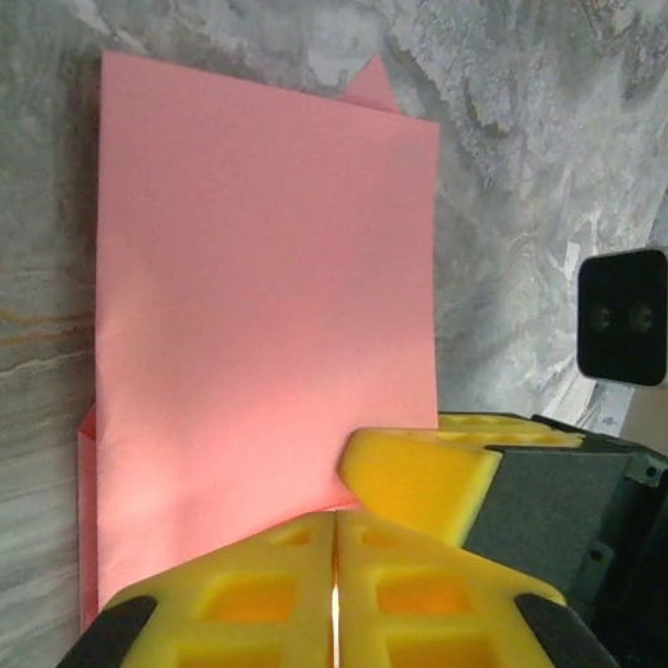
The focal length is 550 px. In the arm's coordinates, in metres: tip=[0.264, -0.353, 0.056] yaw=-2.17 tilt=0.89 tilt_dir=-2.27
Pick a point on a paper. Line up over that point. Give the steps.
Paper: at (265, 242)
Where the gripper would land: (205, 454)
Offset right in the image: about 0.023 m
Offset up in the image: about 0.039 m
Image right, in the arm's axes = (cos(yaw), sin(yaw)) = (cos(-2.17), sin(-2.17)) = (-0.564, -0.826)
Image up, in the arm's axes = (-sin(yaw), cos(yaw)) = (0.826, -0.564)
Move = offset right * image right + offset up * image up = 0.023 * (-0.564, -0.826) + 0.039 * (0.826, -0.564) = (0.019, -0.041) m
Goal = tip + move = (0.264, -0.353) + (0.019, -0.041) = (0.283, -0.394) m
Length of the move = sqrt(0.019^2 + (-0.041)^2) = 0.045 m
Lined up already (within 0.02 m)? 0.045 >= 0.02, so no
